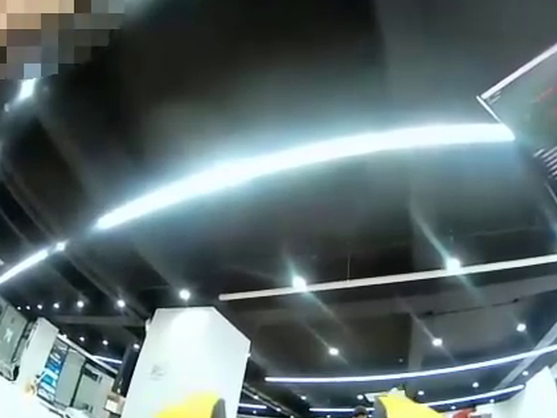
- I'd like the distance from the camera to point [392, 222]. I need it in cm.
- about 247 cm
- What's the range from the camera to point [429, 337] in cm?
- about 345 cm
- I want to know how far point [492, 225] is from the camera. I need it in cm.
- about 221 cm
